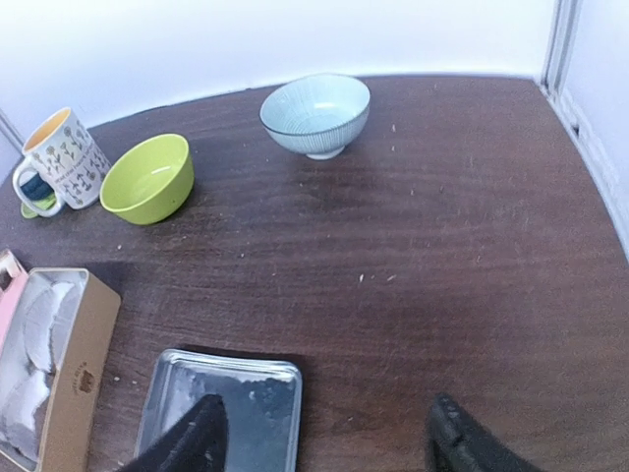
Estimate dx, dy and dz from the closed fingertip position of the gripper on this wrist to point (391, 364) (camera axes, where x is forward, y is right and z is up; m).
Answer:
(0.119, 0.047, -0.034)

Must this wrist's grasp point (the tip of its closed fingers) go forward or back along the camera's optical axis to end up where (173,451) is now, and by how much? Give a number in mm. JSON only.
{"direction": "back", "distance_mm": 33}

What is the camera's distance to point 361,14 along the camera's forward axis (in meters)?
0.389

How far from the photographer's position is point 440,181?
0.298m

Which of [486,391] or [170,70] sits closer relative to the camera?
[486,391]

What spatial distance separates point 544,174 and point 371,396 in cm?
26.8

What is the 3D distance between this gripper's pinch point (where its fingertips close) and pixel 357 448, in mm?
124

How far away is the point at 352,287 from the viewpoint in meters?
0.251

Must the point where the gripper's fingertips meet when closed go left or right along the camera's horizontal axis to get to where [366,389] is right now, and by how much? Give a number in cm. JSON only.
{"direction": "right", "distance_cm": 2.9}

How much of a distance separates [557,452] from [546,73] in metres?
0.501

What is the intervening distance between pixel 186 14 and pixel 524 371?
58.6 centimetres

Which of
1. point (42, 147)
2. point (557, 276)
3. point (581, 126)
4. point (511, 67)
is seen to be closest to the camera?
point (557, 276)

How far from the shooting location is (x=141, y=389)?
0.227 meters

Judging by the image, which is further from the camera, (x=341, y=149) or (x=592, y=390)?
(x=341, y=149)

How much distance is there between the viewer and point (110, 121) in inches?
22.73

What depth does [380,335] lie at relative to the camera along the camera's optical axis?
0.225m

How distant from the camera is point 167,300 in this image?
0.901ft

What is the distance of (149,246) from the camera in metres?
0.317

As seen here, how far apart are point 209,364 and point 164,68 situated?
0.489 meters

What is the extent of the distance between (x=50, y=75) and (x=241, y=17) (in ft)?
1.455

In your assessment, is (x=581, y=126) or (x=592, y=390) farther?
(x=581, y=126)

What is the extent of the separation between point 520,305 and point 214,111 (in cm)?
45.1

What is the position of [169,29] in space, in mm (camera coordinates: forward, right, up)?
(420, -236, 320)

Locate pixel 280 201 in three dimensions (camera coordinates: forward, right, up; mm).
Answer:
(319, -37, 32)

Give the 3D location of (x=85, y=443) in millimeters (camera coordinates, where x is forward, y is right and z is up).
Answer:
(197, -200, -180)

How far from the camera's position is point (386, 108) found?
0.379 meters

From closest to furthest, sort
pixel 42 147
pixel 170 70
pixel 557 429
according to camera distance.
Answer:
pixel 557 429 < pixel 42 147 < pixel 170 70
